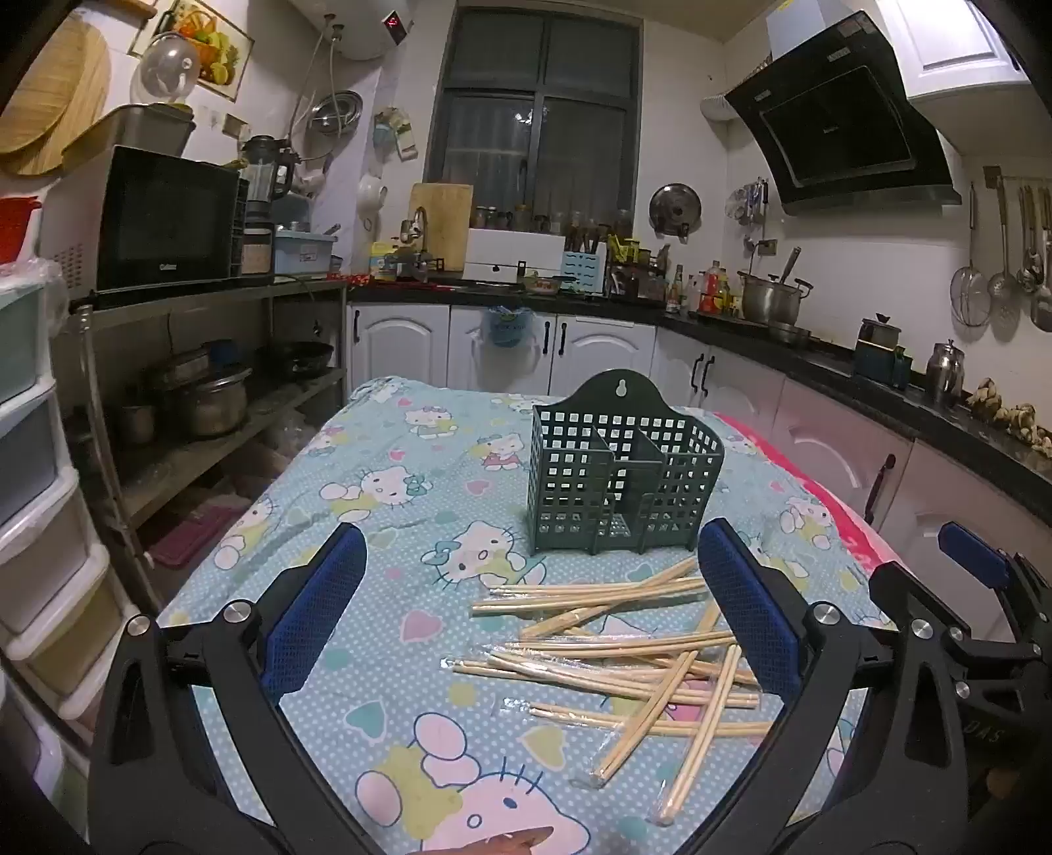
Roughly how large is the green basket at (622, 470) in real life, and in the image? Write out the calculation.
Actual size ≈ 17.6 cm
Edges: (624, 548), (628, 370)
Size in the image = √((628 - 624)² + (548 - 370)²) = 178 px
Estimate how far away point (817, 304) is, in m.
1.232
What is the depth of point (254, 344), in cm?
133.1
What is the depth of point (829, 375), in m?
0.613
